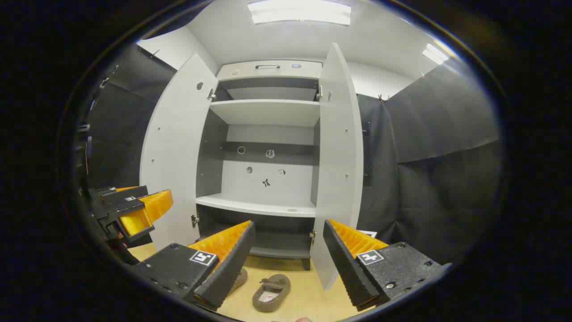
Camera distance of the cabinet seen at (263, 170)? I'd estimate 74.8 centimetres.
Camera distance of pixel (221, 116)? I'd estimate 65.3 centimetres.
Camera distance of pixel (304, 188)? I'd estimate 72.7 centimetres.
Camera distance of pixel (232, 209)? I'd estimate 44.9 centimetres.
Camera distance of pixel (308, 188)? I'd estimate 72.7 centimetres.
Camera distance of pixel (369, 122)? I'd estimate 111.8 centimetres.
